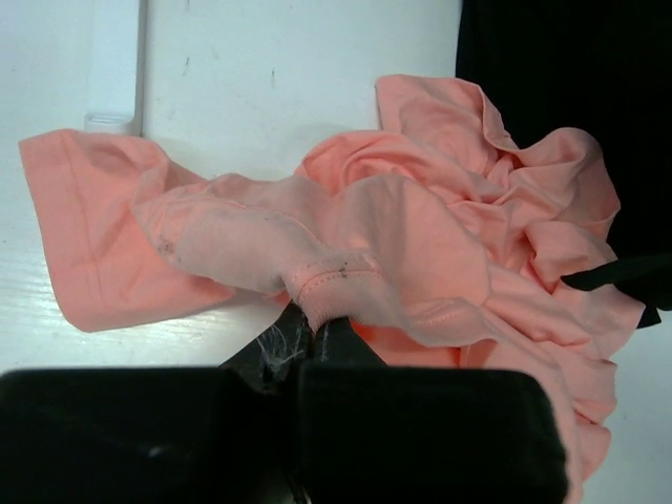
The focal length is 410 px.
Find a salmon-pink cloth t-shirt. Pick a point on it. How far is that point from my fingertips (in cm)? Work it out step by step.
Where the fingertips would meet: at (319, 302), depth ≈ 14.9 cm
Salmon-pink cloth t-shirt: at (433, 231), depth ≈ 25.0 cm
Forward = object depth − fingertip depth = 25.0 − 14.9 = 10.1 cm
Right of the fingertips ≈ 6.5 cm
Down from the fingertips ≈ -3.1 cm
Distance = √(forward² + right² + down²) = √(10.1² + 6.5² + (-3.1)²) = 12.4 cm
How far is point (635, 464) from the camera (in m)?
0.343
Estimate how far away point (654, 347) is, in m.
0.372
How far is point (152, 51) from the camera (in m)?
0.301
